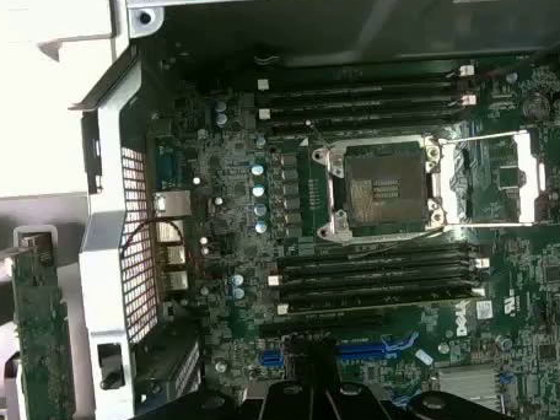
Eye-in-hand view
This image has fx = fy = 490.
1. How far away from the viewer does the motherboard at [382, 232] sit?
0.352 m
2. What's the range from the camera to the CPU socket at [382, 189]?
0.350 m
3. What's the camera's distance to the gpu at [42, 355]?
0.310 m
4. Could you work out the distance between the motherboard at [382, 232] and the CPU socket at [382, 189]?
0.031 m
5. Tell me the distance between the camera and the spot at pixel [351, 30].
0.287 m
6. the depth at the spot at pixel [495, 130]?
0.352 m
